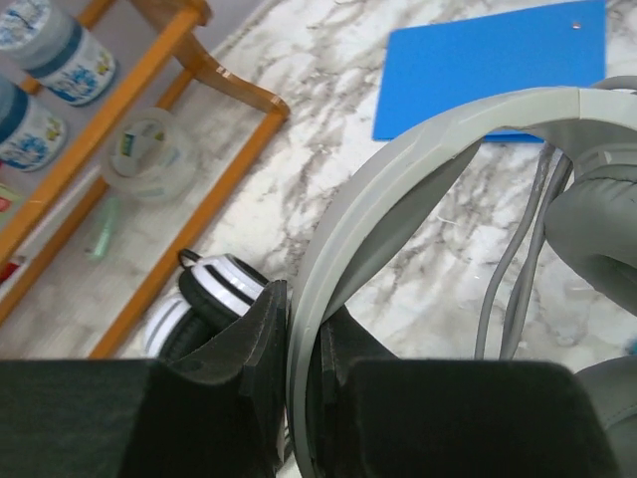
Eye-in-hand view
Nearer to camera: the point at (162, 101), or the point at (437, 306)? the point at (437, 306)
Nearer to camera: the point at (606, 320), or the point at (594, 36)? the point at (606, 320)
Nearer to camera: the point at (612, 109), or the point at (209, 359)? the point at (209, 359)
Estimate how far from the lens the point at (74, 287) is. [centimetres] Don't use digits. fifty centimetres
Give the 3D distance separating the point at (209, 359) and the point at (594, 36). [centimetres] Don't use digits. fifty centimetres
